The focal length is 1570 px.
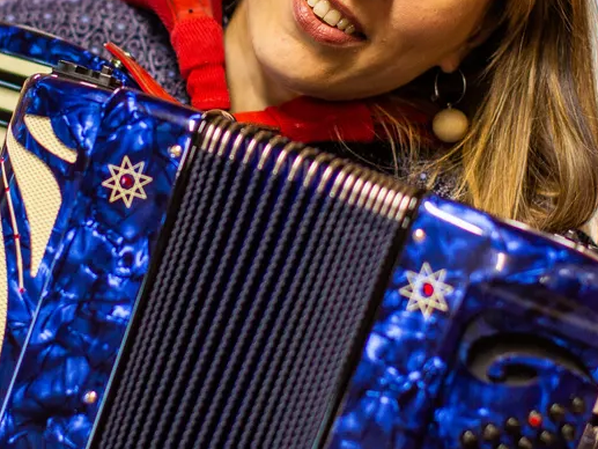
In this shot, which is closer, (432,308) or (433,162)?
(432,308)

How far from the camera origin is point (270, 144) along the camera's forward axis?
3.95 feet

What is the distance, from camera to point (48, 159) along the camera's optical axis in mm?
1229

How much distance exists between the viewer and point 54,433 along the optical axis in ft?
3.92

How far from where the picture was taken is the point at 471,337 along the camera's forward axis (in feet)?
3.71

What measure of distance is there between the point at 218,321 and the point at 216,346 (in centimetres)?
2

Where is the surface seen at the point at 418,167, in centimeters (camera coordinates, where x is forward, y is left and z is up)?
(152, -11, 6)

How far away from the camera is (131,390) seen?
119 cm

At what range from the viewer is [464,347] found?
3.72 feet

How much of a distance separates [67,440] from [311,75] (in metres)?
0.45

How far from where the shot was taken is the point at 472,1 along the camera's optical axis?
1460mm

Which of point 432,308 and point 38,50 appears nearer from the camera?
point 432,308

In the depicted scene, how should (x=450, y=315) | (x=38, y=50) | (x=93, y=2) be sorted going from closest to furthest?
(x=450, y=315)
(x=38, y=50)
(x=93, y=2)

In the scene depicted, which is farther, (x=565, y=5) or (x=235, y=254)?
(x=565, y=5)

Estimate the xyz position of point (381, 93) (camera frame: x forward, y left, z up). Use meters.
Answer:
(1.55, -0.08, 0.13)

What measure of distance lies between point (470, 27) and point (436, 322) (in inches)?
17.4

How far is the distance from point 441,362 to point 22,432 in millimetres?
323

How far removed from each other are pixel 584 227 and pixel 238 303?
16.3 inches

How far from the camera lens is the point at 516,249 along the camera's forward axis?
1.13 metres

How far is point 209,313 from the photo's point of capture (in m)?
1.20

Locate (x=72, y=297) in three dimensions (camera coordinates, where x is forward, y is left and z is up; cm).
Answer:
(120, 17, -6)

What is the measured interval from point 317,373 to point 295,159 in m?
0.16

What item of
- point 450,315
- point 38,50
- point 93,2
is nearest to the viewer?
point 450,315
